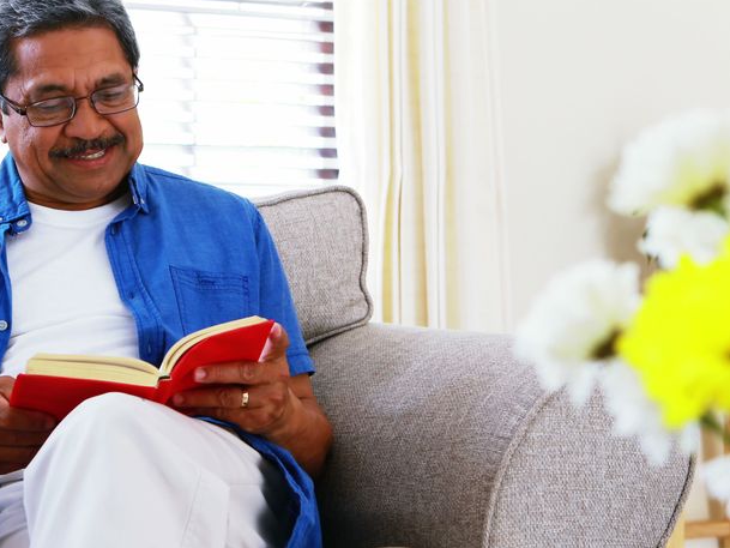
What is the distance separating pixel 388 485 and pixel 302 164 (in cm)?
170

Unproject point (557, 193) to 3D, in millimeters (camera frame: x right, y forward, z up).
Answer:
(517, 3345, 215)

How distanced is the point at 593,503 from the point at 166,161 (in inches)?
72.0

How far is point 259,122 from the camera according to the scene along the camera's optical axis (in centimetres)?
317

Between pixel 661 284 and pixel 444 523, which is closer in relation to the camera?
pixel 661 284

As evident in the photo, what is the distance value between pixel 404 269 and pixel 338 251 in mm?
955

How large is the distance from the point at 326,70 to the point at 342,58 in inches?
5.9

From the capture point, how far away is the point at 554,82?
10.9 feet

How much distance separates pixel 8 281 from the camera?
5.75 feet

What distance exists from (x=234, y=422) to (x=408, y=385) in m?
0.26

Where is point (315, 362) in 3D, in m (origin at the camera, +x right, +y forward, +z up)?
(-0.08, 1.93, -0.14)

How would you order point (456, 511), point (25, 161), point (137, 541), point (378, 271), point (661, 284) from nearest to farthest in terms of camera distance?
point (661, 284) → point (137, 541) → point (456, 511) → point (25, 161) → point (378, 271)

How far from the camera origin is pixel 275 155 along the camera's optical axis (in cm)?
318

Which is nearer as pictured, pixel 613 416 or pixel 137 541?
pixel 137 541

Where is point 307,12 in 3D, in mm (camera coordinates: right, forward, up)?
(-147, 3199, 668)

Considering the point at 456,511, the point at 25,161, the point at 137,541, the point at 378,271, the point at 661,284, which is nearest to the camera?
the point at 661,284

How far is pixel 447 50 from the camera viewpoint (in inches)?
121

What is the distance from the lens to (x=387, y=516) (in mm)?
1593

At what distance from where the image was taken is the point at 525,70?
3299 mm

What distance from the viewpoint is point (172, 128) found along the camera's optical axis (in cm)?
309

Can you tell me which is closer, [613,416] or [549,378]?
[549,378]

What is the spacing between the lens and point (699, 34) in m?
3.52

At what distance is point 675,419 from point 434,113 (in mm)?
2668
